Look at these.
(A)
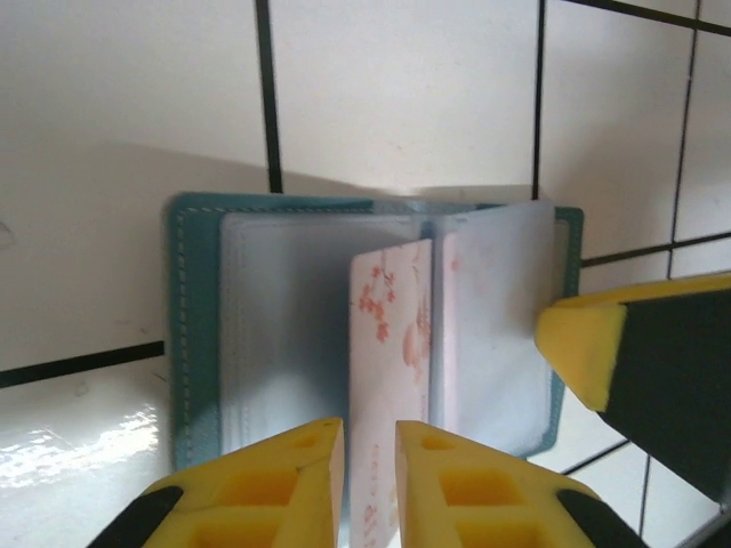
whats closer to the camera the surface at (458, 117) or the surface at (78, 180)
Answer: the surface at (78, 180)
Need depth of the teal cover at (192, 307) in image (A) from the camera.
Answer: 10.4 centimeters
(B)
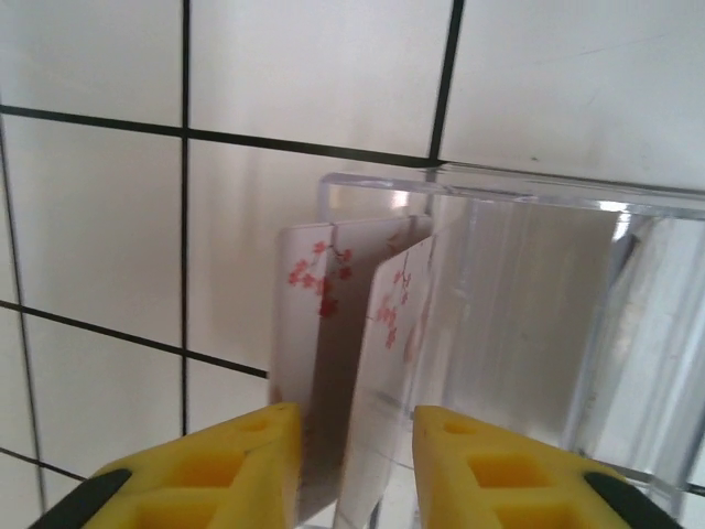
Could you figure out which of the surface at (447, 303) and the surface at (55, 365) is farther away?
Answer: the surface at (55, 365)
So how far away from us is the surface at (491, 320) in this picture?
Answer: 16.0 centimeters
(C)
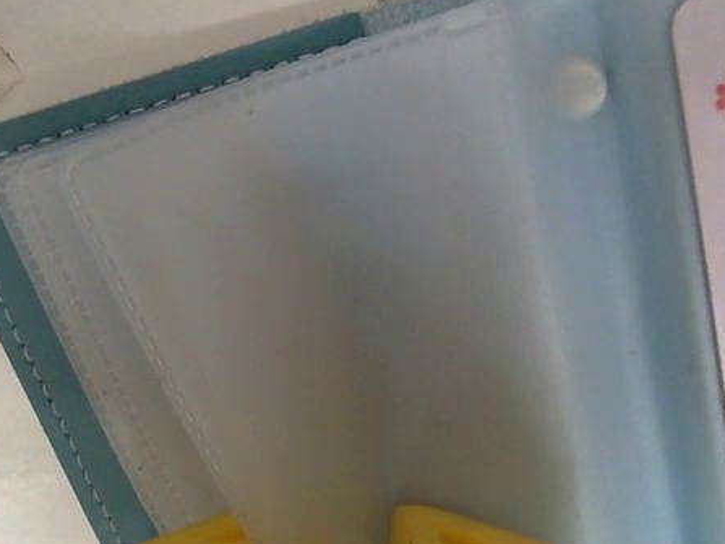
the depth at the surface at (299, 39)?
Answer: 8.0 centimeters
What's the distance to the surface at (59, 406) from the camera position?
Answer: 8.5 centimeters
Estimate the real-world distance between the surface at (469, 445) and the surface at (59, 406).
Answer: 5.6 centimeters
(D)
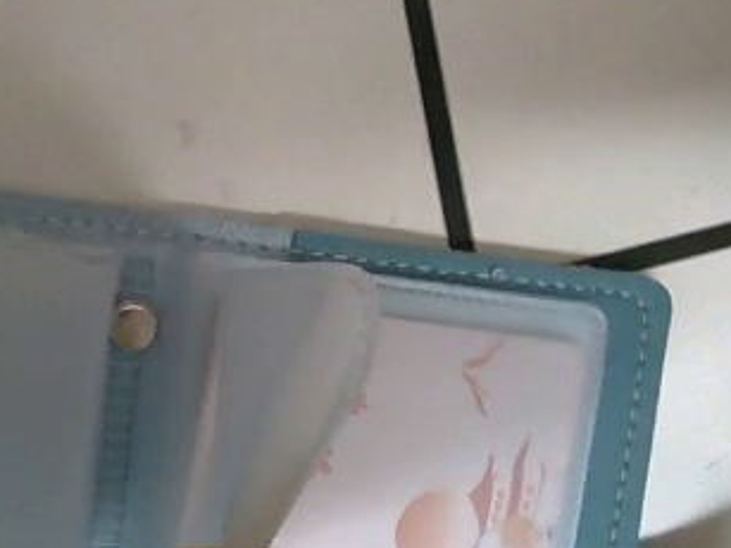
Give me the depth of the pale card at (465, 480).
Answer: 14.0 centimeters
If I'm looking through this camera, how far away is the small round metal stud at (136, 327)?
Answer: 12.3 centimeters
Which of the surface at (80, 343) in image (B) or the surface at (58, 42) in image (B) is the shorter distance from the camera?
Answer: the surface at (58, 42) in image (B)
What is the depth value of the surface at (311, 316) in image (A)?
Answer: 11.9 centimeters
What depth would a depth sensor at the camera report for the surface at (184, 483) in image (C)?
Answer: 8.4 centimeters
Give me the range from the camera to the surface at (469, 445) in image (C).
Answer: 8.5 centimeters
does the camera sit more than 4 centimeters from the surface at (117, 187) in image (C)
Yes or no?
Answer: yes
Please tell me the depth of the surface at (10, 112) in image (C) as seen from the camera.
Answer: 8.7 centimeters
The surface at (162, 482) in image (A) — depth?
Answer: 6.6 centimeters
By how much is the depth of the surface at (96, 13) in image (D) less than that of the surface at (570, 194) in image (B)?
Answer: 2.3 centimeters
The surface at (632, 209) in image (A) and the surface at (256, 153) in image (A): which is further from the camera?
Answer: the surface at (632, 209) in image (A)
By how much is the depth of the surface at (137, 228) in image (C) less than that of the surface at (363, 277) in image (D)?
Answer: 5.0 centimeters
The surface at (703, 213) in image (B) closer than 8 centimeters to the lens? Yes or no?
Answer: no
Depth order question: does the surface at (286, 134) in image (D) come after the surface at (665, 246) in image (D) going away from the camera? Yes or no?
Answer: no
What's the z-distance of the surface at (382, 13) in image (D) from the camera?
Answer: 13.2 centimeters
